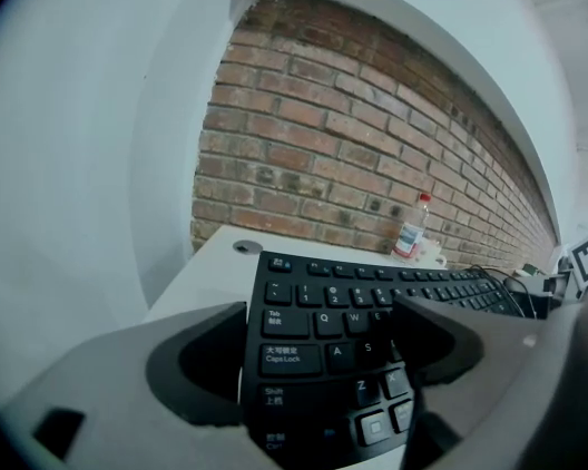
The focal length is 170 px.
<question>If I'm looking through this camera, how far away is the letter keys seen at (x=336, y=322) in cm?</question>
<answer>9.7 cm</answer>
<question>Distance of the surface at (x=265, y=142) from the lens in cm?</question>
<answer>37.3 cm</answer>
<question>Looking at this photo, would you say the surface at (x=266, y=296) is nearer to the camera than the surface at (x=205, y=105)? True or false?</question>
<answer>True</answer>
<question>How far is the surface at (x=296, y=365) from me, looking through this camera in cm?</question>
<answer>7.5 cm</answer>
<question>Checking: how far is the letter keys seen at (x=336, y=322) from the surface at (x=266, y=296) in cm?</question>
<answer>4.6 cm</answer>
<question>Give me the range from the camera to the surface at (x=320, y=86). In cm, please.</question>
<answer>32.2 cm</answer>
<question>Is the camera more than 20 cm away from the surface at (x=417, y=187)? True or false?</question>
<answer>True</answer>
